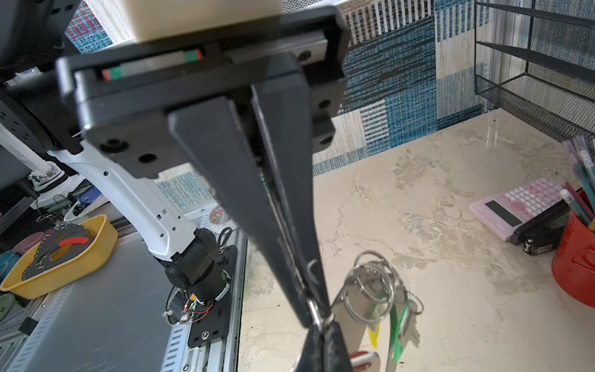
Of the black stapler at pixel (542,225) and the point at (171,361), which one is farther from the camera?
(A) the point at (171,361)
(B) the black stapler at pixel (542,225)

(A) the point at (171,361)

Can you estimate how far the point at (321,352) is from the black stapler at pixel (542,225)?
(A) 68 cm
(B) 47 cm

(B) 47 cm

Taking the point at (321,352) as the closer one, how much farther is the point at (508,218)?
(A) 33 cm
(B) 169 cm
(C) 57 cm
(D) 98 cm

(A) 33 cm

